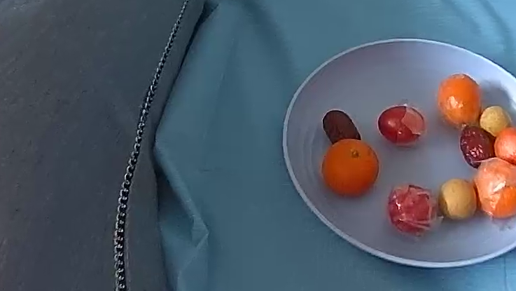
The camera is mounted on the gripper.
i need the depth for the small yellow-brown fruit near column 456, row 194
In centimetres, please. Leave out the unit.
33.4
the oval orange fruit near column 351, row 166 how wide
In centimetres, please. Leave out the unit.
3.8
Tell me the distance between the oval orange fruit near column 351, row 166 and the red fruit near column 401, row 125. In centimetres, please. Leave out the unit.
5.2
